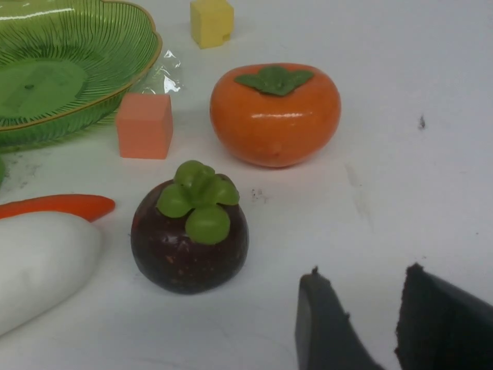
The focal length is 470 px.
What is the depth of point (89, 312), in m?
0.252
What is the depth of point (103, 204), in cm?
29.9
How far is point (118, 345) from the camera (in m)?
0.237
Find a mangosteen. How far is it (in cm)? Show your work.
Location: (189, 228)
Endpoints: (144, 275), (238, 193)
Apparent size = sqrt((238 - 144)^2 + (275 - 193)^2) = 125 px
True size ≈ 6.3 cm
Distance = focal length * true size / apparent size = 470 * 6.3 / 125 = 23.7 cm
